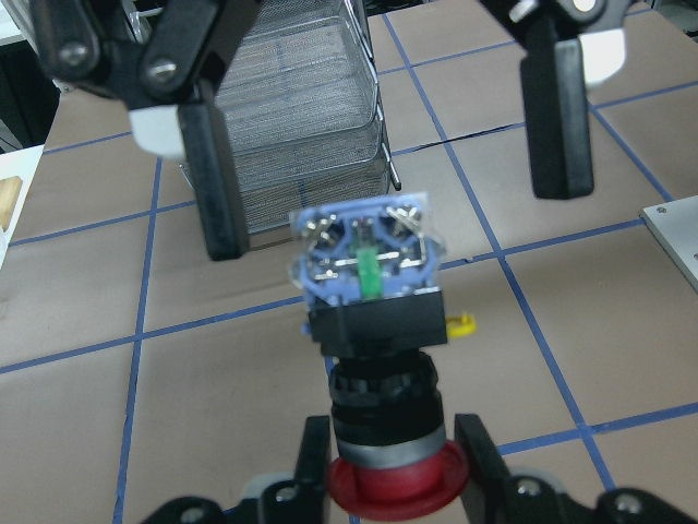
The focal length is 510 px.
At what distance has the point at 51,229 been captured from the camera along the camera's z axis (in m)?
0.814

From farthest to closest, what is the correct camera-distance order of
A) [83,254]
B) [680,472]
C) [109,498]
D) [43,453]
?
[83,254]
[43,453]
[109,498]
[680,472]

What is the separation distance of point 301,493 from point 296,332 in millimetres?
514

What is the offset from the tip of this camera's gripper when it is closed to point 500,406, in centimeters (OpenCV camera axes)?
(14.2, 9.1, 36.7)

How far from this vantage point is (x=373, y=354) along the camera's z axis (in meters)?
0.123

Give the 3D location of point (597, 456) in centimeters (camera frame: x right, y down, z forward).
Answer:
(23.5, 18.5, 48.4)

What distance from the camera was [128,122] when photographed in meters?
0.977

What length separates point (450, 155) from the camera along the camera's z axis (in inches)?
30.79

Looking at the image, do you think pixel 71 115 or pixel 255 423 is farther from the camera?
pixel 71 115

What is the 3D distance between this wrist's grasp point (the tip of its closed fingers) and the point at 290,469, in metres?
0.397

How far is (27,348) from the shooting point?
0.669m

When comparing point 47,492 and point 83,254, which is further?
point 83,254

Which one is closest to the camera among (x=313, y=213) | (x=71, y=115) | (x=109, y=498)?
(x=313, y=213)

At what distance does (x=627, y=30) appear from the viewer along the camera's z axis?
923 millimetres

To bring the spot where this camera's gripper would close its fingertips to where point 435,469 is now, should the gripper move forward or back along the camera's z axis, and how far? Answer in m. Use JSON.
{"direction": "back", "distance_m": 0.034}

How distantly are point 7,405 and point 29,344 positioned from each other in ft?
0.283

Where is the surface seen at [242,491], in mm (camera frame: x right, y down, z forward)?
(-110, 230, 510)

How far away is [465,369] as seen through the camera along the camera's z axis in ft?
1.836

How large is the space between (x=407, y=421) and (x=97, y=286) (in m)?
0.706

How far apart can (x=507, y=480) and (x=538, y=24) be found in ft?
0.364

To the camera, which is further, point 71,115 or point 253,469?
point 71,115

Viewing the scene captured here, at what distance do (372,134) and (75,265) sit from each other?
482 mm

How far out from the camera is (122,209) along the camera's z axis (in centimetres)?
81.9

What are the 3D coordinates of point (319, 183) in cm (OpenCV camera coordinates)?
(-4.5, -10.8, 68.3)

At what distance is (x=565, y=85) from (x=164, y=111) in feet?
0.326

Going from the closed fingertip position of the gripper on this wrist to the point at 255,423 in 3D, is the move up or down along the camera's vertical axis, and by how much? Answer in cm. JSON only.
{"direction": "down", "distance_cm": 11.7}

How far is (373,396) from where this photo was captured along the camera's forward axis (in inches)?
4.89
